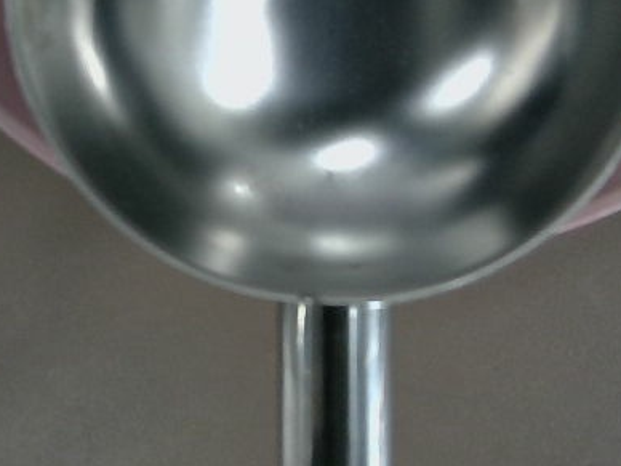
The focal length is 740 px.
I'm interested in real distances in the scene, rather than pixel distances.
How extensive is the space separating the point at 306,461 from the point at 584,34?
83mm

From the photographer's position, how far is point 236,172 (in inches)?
4.96

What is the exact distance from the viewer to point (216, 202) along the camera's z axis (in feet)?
0.407

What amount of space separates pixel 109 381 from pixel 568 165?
0.603 feet

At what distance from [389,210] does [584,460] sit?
172mm

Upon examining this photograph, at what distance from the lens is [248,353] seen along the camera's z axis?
24.8cm

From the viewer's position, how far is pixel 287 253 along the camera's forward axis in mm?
121

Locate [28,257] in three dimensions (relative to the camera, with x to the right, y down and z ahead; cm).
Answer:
(-9.4, 0.8, 24.0)

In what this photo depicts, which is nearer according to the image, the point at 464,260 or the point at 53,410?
the point at 464,260

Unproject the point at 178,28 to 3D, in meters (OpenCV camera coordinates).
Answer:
(-0.023, -0.036, 0.127)

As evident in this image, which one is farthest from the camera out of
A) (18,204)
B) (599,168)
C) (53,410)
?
(53,410)

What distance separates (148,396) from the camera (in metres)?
0.253

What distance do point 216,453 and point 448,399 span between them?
0.081 m

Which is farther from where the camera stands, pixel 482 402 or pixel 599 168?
pixel 482 402

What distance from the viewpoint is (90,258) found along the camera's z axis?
24.0 centimetres

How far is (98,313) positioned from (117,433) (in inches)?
1.77

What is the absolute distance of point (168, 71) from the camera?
12.6cm

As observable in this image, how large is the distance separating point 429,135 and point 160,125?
1.81 inches

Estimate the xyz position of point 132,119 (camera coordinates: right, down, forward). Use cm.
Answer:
(-3.0, -1.9, 12.4)

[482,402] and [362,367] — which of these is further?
[482,402]

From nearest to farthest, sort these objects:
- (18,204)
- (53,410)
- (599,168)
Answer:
(599,168) → (18,204) → (53,410)

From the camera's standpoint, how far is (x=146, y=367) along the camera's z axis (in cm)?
25.0

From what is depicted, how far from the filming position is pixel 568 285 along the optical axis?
0.782 feet
